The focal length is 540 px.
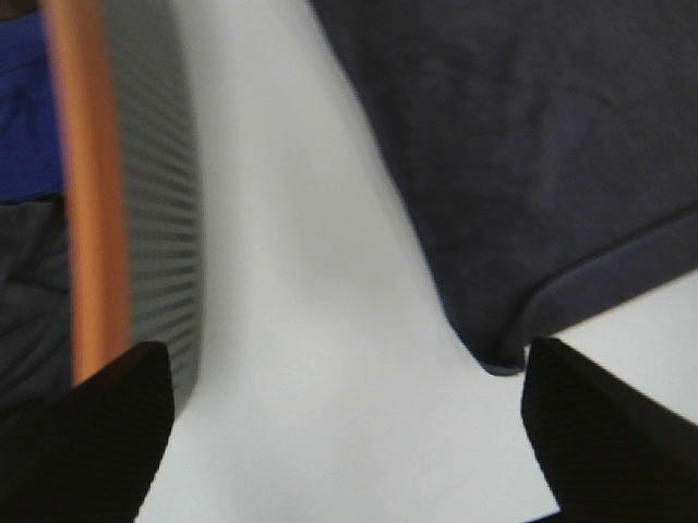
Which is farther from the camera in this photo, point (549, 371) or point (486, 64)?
point (486, 64)

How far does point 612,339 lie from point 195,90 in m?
0.35

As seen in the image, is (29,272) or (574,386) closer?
(574,386)

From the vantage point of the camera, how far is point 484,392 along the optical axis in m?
0.39

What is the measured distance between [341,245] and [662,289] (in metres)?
0.23

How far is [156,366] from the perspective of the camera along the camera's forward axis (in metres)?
0.11

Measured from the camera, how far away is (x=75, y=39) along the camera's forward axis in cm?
21.4

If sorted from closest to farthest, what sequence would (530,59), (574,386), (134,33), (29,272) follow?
(574,386)
(134,33)
(29,272)
(530,59)

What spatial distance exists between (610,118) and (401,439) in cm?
27.6

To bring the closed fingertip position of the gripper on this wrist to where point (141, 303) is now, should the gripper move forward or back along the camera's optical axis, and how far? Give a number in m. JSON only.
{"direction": "forward", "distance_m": 0.142}

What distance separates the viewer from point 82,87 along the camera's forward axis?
0.690 ft

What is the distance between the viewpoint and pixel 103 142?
0.22 m

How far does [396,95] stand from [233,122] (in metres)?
0.12

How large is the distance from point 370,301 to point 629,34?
269 millimetres

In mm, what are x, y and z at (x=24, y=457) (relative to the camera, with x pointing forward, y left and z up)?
(74, 44, -30)

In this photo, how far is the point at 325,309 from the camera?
1.288 feet

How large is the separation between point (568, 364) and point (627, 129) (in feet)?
1.13

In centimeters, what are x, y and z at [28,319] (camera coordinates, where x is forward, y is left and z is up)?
(34.6, 20.2, -5.2)

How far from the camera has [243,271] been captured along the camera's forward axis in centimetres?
39.4

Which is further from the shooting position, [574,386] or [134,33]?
[134,33]

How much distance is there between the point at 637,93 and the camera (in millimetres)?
391

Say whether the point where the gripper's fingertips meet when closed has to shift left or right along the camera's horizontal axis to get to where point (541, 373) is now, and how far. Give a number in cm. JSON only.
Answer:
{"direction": "right", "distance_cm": 4.0}

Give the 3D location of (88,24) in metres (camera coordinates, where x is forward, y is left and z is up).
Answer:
(0.227, 0.108, 0.089)

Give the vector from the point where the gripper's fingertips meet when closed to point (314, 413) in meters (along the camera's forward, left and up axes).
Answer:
(0.271, 0.023, -0.096)

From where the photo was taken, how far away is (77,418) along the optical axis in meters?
0.08

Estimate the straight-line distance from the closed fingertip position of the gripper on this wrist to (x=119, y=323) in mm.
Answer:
129

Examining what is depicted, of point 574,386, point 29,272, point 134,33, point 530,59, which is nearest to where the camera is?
point 574,386
